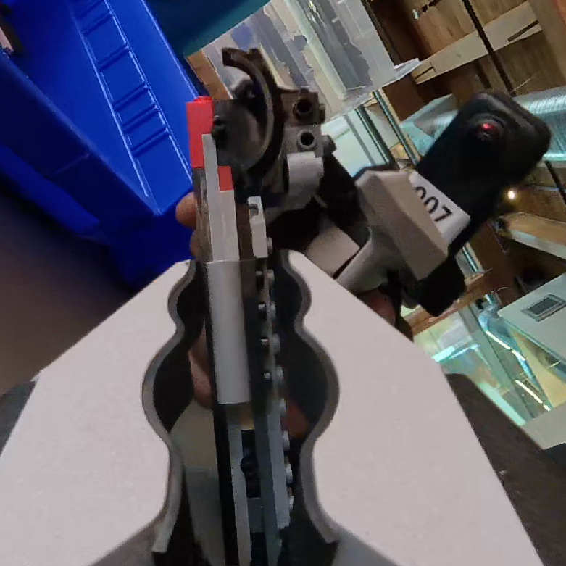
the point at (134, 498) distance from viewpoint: 7.1 centimetres
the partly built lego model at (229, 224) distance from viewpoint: 13.2 centimetres
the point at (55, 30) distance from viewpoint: 44.2 centimetres
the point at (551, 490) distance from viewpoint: 7.6 centimetres
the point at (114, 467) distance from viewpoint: 7.6 centimetres
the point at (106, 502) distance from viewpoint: 7.1 centimetres
